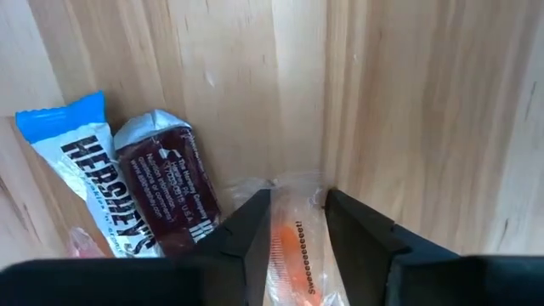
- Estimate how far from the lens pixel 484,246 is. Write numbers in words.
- Ten centimetres.
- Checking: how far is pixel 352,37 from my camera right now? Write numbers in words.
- Nine centimetres.
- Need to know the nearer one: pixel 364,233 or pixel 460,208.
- Pixel 364,233.
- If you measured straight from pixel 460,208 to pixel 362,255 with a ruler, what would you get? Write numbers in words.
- Five centimetres.
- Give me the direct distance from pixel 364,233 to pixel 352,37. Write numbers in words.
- Six centimetres.
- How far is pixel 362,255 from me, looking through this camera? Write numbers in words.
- Seven centimetres.
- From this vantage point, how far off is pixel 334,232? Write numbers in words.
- Ten centimetres.
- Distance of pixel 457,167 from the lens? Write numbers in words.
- Nine centimetres.
